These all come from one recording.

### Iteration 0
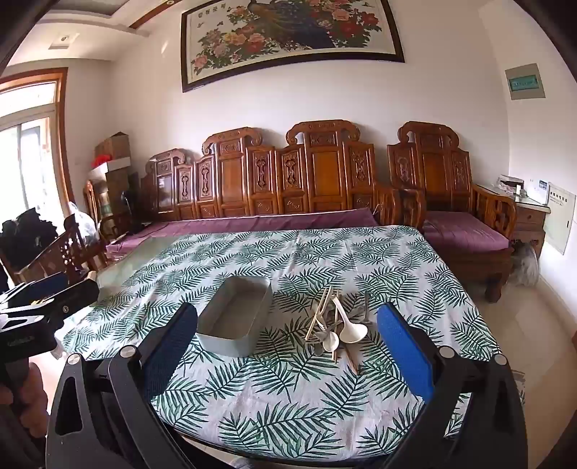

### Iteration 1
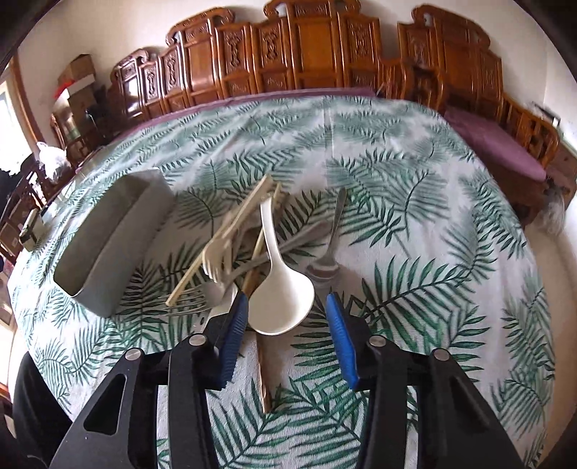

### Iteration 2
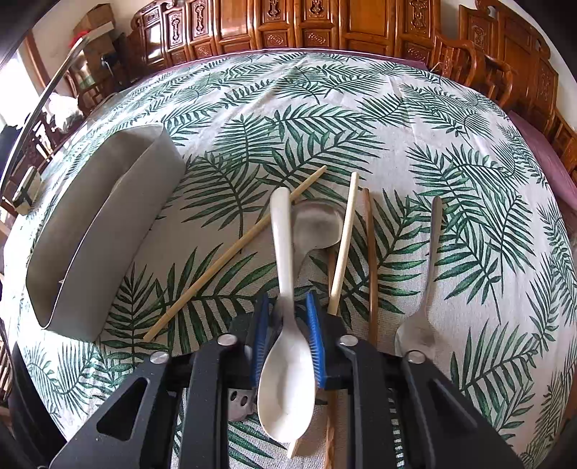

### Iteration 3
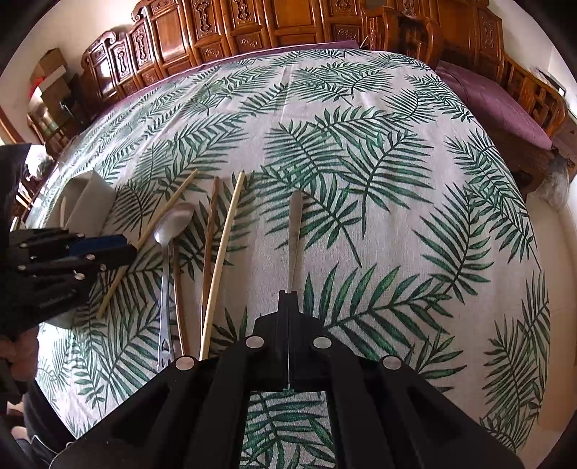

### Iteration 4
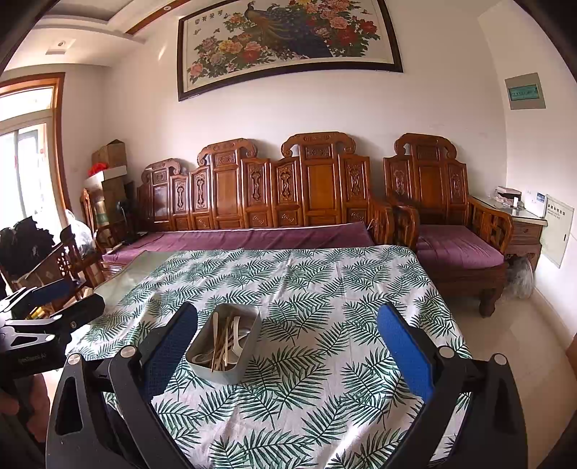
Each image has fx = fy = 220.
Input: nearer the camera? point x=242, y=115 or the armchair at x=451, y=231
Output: The armchair at x=451, y=231
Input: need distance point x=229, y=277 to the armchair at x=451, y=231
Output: Approximately 136.0 cm
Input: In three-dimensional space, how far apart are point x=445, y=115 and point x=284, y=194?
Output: Approximately 141.2 cm
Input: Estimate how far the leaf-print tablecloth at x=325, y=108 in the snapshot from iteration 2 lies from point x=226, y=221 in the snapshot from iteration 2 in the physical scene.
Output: Approximately 18.4 cm
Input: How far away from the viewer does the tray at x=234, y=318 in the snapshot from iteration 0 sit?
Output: Approximately 48.5 cm
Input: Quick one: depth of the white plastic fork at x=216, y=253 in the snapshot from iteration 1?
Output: Approximately 19.9 cm
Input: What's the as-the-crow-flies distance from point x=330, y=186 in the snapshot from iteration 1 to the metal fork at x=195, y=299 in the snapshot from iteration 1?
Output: Approximately 20.0 cm
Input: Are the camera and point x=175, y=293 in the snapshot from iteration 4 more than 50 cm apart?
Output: Yes
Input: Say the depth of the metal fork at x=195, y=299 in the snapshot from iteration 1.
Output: Approximately 19.1 cm
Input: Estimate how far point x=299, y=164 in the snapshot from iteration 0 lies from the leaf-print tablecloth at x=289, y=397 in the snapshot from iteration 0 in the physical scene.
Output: Approximately 144.8 cm
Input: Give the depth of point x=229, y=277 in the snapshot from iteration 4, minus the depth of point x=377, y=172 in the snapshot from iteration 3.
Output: 60.4 cm
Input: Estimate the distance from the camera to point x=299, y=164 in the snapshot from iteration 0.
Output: Approximately 149.6 cm
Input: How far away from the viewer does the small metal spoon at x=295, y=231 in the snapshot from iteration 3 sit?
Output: Approximately 16.7 cm
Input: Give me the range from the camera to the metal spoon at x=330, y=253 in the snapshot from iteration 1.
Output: Approximately 20.6 cm
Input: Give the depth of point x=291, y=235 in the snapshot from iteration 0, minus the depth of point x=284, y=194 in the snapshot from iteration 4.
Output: -65.1 cm
